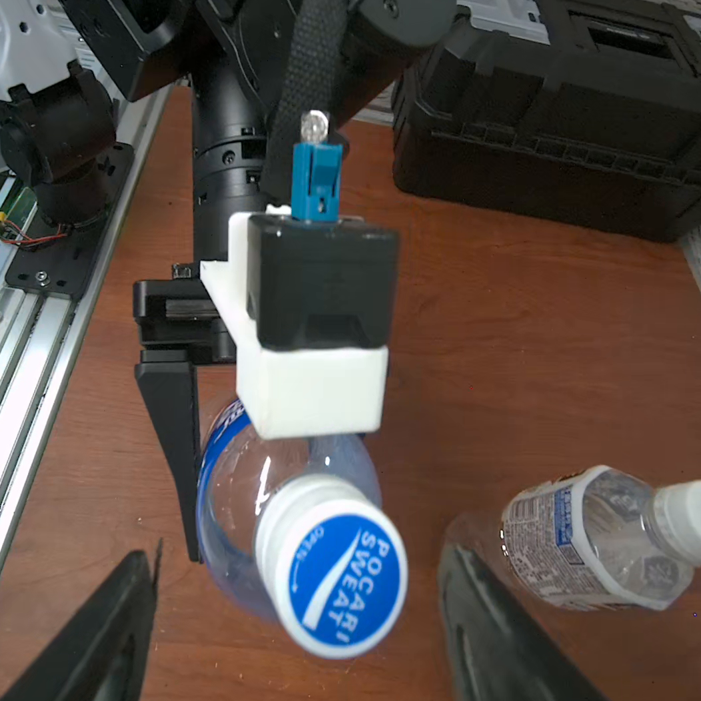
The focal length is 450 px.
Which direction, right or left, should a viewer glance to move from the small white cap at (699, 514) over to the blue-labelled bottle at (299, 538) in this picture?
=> left
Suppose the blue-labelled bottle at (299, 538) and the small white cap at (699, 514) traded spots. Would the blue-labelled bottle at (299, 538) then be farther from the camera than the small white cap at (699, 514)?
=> yes
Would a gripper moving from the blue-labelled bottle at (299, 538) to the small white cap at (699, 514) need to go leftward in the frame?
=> no
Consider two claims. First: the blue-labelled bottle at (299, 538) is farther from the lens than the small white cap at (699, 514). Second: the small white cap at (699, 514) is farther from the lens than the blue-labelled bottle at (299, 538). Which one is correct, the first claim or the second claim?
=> the second claim
